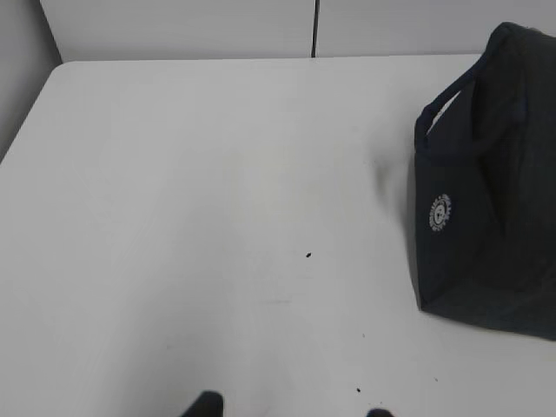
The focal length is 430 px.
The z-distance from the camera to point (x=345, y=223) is 17.7 in.
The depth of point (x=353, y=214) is 18.0 in.
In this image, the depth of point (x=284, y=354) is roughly 14.2 in.
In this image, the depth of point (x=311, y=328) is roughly 14.8 in.
